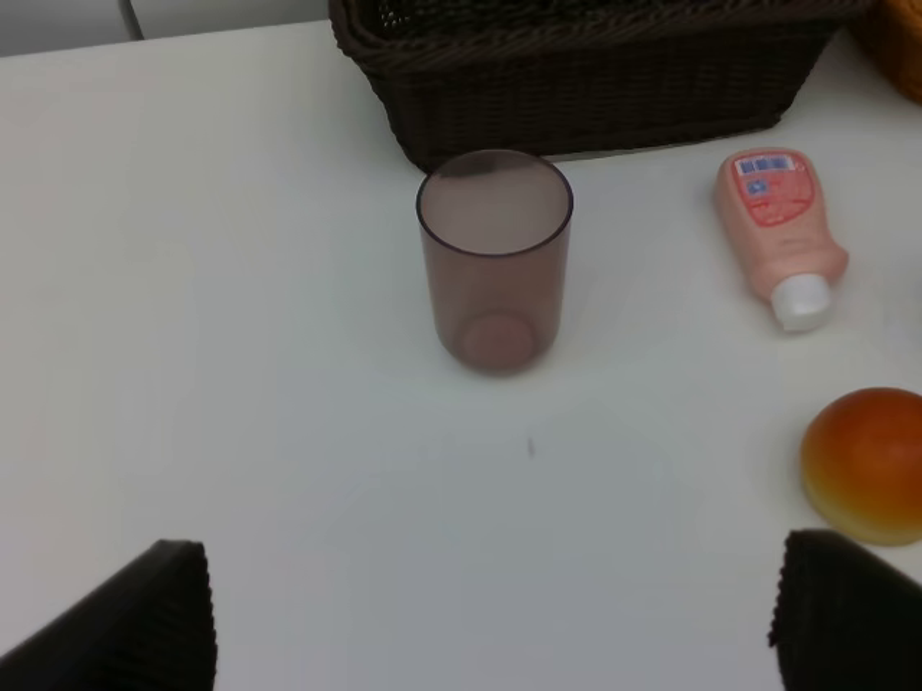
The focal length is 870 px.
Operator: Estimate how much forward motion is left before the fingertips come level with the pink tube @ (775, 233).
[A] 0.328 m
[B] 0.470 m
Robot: [A]
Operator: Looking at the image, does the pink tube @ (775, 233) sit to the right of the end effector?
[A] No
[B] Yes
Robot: [B]
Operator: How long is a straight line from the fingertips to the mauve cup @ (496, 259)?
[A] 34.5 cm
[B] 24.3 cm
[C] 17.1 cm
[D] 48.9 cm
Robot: [B]
